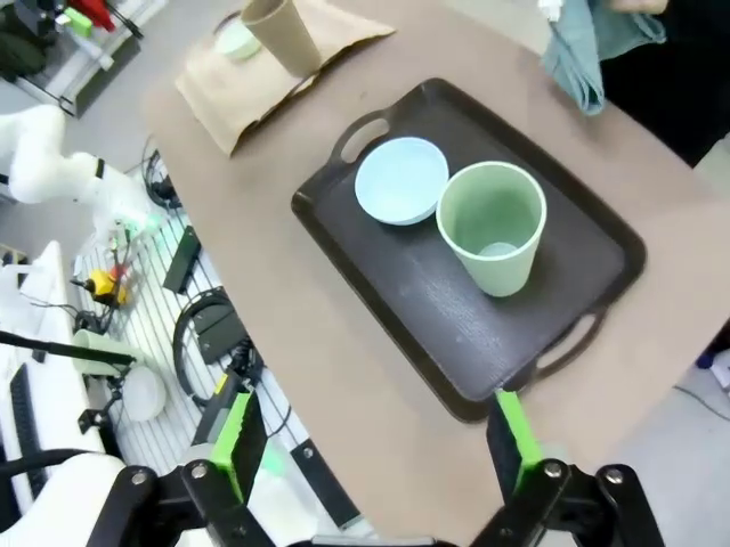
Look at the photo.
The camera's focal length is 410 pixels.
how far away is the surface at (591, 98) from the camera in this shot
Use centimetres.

Approx. 40.6 cm

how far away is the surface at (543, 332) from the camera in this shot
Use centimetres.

Approx. 43.3 cm

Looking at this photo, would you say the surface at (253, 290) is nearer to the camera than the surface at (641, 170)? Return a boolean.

False

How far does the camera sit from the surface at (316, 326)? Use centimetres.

Approx. 56.6 cm

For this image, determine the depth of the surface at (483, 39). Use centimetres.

Approx. 57.0 cm

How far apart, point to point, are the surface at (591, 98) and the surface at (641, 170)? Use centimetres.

Approx. 11.0 cm

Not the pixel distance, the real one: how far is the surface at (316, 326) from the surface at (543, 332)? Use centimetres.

Approx. 29.9 cm

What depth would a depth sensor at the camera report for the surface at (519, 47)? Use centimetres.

Approx. 53.8 cm

